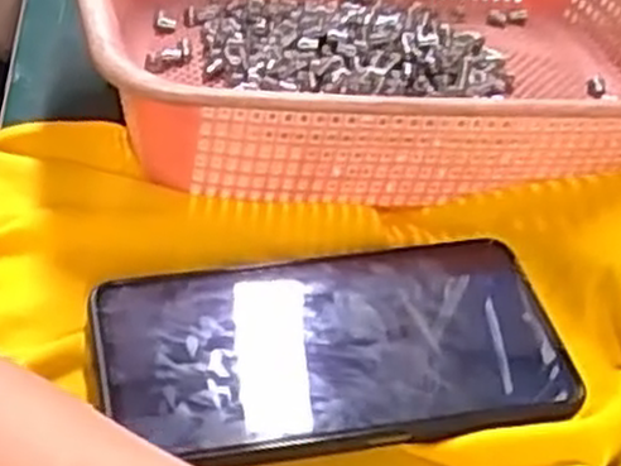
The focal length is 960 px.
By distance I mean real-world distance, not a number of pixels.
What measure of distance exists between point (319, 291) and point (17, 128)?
0.157 metres

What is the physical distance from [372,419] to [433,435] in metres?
0.021

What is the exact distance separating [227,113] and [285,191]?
0.173 ft

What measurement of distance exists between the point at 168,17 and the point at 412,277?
0.735 ft

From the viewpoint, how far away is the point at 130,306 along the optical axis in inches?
13.39

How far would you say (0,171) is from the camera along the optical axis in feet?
1.310

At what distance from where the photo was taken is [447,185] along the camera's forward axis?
405 millimetres

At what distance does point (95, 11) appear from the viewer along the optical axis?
36.4 centimetres

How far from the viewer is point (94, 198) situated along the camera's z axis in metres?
0.388

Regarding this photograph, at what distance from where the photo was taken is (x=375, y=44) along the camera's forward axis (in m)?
0.483

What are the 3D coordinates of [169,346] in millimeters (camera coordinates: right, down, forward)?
(-49, 39, 329)

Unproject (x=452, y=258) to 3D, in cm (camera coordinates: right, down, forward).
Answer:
(5.3, 0.9, 37.8)

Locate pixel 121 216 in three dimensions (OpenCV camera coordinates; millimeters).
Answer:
(-77, -7, 381)

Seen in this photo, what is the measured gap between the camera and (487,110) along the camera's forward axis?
0.368 meters

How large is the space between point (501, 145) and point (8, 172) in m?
0.204

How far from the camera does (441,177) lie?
1.312 feet

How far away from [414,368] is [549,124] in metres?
0.111

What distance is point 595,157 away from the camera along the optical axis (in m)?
0.404
